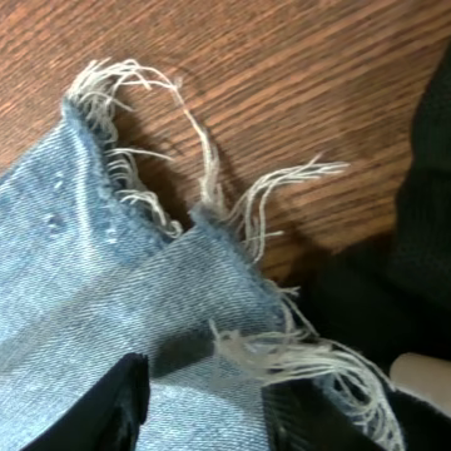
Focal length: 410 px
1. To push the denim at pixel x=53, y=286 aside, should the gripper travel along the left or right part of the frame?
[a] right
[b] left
b
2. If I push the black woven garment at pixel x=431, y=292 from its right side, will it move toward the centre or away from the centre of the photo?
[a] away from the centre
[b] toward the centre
b
